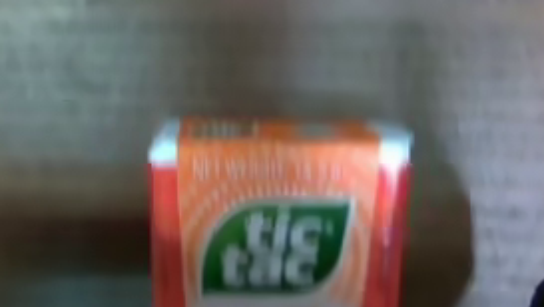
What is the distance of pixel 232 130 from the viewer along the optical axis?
98 millimetres

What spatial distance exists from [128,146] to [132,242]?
16 millimetres

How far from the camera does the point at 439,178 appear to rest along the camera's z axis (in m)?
0.112

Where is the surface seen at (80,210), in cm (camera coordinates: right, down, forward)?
(-3.2, 0.9, 10.6)

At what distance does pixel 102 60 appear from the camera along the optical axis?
0.100 m

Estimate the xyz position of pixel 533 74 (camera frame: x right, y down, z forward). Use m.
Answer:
(0.042, -0.013, 0.110)

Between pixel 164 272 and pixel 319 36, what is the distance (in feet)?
0.143

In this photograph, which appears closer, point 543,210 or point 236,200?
point 236,200

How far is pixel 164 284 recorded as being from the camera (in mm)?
95

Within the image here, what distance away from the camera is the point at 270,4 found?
10.2cm

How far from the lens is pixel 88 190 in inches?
4.15

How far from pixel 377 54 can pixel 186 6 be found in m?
0.032

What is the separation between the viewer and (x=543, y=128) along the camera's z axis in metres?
0.112

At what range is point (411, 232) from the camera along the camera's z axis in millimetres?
115

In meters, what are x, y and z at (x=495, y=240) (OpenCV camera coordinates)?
(0.037, 0.014, 0.116)

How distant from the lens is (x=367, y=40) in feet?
0.344

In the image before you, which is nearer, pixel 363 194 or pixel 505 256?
pixel 363 194

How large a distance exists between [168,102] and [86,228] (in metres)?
0.025

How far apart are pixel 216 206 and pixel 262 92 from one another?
0.023 m

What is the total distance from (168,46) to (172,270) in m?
0.034
